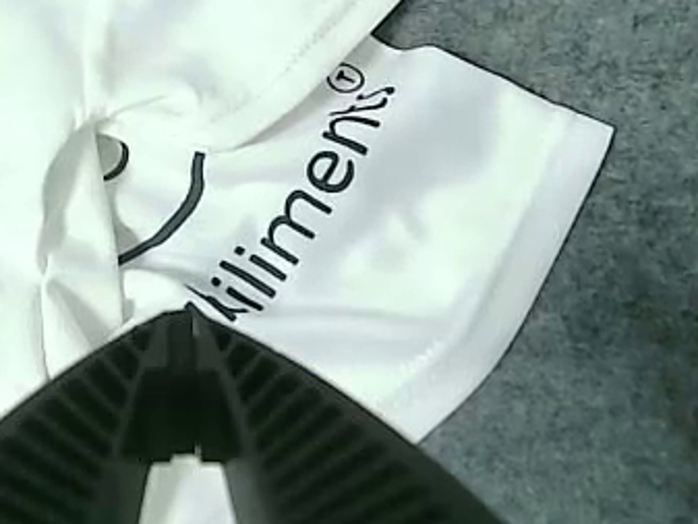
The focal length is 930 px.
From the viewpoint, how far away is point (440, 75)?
27.5 cm

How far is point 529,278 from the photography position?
266 mm

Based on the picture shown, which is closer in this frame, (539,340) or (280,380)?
(280,380)

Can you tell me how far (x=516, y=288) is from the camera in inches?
10.45

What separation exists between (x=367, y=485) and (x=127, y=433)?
28mm

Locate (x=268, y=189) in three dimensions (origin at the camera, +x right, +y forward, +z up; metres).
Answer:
(-0.022, 0.258, 0.020)

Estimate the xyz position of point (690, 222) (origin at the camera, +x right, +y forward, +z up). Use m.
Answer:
(0.091, 0.262, 0.011)

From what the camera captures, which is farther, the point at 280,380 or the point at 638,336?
the point at 638,336

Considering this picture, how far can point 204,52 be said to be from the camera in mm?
263

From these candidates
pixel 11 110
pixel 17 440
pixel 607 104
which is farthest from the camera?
pixel 607 104

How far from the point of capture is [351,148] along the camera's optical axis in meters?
0.256

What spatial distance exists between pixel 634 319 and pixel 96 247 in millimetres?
145

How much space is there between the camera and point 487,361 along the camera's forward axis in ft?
0.862

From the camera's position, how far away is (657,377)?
0.254m

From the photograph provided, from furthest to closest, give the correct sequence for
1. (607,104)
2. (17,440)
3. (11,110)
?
1. (607,104)
2. (11,110)
3. (17,440)

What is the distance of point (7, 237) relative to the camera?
24.4cm

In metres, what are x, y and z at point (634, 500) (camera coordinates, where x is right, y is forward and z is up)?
(0.070, 0.248, -0.058)

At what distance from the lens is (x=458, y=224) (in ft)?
0.875

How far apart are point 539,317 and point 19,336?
0.140m

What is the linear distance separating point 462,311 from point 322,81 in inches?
3.05

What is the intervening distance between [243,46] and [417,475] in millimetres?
190

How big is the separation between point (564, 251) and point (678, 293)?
0.030 m
